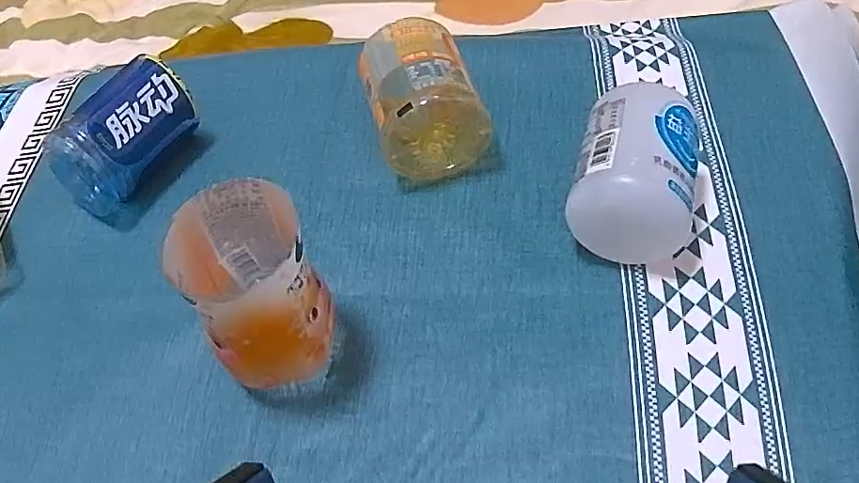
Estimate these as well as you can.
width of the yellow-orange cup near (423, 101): 54 mm.
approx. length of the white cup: 91 mm.
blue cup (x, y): (124, 136)
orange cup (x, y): (256, 289)
